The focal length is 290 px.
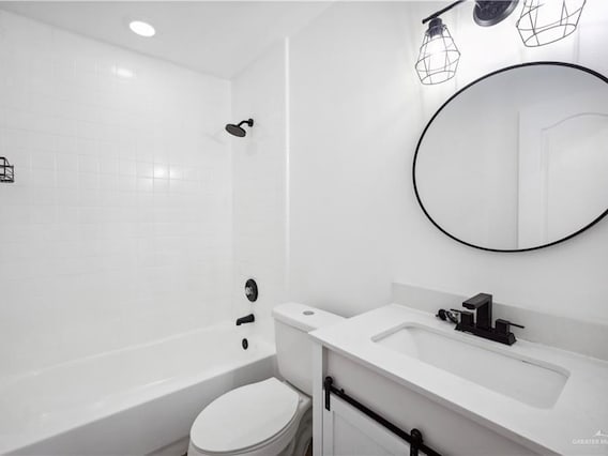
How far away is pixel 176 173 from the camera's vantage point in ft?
7.01

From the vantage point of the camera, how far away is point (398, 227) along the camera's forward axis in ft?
4.36

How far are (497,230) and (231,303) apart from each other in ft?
6.55

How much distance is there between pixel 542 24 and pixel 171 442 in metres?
2.25

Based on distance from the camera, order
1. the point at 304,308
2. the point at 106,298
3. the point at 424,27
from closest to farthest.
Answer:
the point at 424,27 → the point at 304,308 → the point at 106,298

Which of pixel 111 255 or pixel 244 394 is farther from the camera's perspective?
pixel 111 255

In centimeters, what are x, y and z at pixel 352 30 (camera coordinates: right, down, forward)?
(24, -101, 150)

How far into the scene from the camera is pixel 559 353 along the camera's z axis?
2.89ft

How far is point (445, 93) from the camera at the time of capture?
3.80ft

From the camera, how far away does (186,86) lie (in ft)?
7.16

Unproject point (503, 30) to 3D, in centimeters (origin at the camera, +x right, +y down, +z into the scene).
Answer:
(66, -66, 100)

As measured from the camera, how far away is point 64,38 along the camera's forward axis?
1.71 metres

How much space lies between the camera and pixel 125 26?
66.7 inches

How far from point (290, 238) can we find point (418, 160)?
0.93 meters

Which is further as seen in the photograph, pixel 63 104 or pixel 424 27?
pixel 63 104

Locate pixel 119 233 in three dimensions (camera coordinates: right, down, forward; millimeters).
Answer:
(-1263, 39, 1915)

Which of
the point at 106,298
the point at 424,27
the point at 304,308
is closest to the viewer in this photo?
the point at 424,27

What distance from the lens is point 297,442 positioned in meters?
1.43

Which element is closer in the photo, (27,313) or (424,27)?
(424,27)

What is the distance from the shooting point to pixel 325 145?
1648 mm

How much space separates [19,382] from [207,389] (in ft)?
3.51

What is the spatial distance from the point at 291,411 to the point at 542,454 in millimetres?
959

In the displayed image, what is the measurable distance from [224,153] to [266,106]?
57 cm
